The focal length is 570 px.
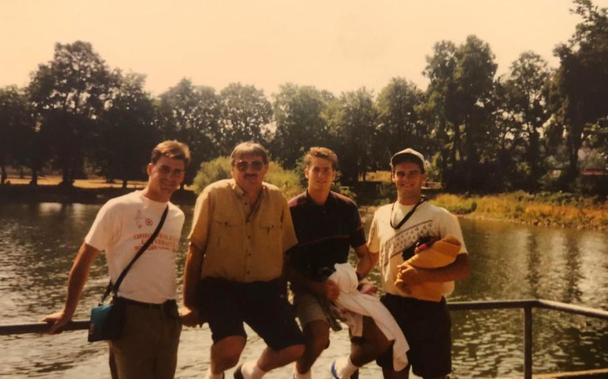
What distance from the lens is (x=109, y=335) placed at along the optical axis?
134 inches

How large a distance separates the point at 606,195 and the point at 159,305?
51859 millimetres

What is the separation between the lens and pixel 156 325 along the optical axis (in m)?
3.60

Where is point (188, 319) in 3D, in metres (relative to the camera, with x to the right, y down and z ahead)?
(-0.78, 0.88, 3.86)

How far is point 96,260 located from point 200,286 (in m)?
28.9

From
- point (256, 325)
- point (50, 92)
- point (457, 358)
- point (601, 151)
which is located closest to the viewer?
point (256, 325)

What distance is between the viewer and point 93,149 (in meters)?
69.5

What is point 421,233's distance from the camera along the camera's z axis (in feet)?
13.8

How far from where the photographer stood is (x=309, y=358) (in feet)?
13.3

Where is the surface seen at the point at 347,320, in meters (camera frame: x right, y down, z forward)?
(0.32, 0.97, 4.22)

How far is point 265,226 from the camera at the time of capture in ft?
13.3

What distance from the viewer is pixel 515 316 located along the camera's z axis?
73.9 feet

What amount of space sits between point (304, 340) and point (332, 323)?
0.97ft

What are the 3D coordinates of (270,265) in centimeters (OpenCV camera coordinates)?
(-23, 54, 405)

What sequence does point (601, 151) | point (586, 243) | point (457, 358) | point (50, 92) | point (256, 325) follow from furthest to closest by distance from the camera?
point (50, 92), point (601, 151), point (586, 243), point (457, 358), point (256, 325)

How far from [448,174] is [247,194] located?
62447 millimetres

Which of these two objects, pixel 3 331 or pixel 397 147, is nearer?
pixel 3 331

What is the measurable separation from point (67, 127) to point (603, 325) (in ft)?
203

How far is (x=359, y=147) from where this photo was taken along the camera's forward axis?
231 ft

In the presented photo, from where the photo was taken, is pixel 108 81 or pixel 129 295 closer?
pixel 129 295

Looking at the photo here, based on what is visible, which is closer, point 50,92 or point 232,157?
point 232,157

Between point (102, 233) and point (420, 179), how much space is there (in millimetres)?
2340

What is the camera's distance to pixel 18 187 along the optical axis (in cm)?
6384
